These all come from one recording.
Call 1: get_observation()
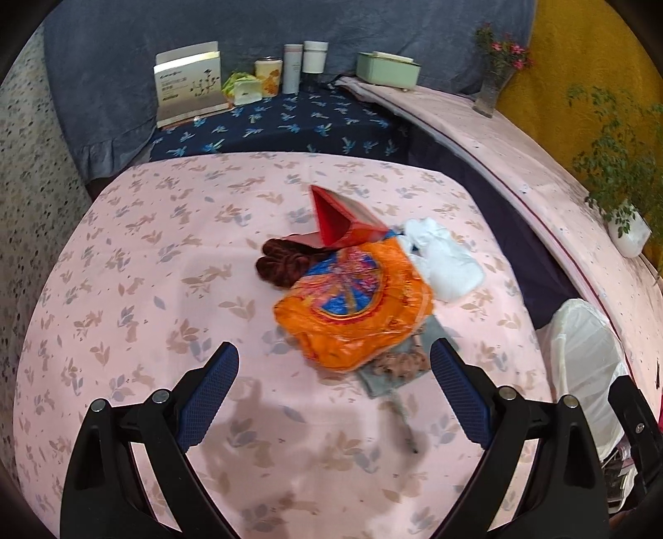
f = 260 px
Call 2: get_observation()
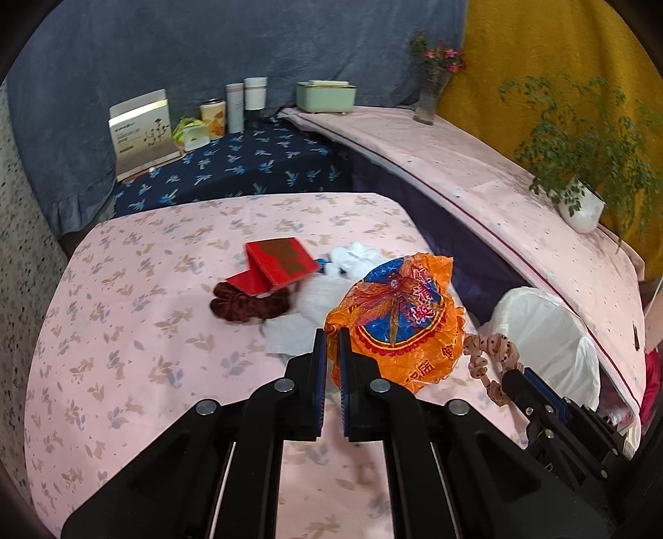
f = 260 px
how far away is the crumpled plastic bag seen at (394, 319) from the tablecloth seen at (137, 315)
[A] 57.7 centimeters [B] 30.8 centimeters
B
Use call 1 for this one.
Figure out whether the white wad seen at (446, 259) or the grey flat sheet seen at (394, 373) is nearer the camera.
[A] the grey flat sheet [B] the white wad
A
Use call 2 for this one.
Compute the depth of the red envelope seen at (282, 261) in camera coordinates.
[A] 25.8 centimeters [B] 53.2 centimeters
A
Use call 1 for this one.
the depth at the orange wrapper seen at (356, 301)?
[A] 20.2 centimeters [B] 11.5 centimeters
A
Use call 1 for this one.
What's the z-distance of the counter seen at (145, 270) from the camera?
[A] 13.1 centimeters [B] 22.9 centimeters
B
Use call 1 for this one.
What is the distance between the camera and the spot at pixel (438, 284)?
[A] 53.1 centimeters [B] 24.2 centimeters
B
